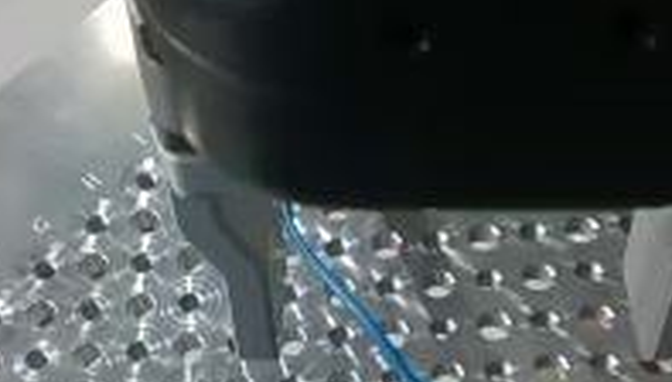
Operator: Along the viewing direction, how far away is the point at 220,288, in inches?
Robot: 11.7 inches
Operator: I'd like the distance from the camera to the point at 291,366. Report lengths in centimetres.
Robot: 28.4 centimetres
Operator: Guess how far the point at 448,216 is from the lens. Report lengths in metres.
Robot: 0.301 metres
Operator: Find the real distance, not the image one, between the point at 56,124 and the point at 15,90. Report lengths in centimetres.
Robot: 2.0 centimetres
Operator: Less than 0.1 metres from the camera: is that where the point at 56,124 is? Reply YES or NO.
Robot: NO
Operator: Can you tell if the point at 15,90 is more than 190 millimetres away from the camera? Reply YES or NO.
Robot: YES
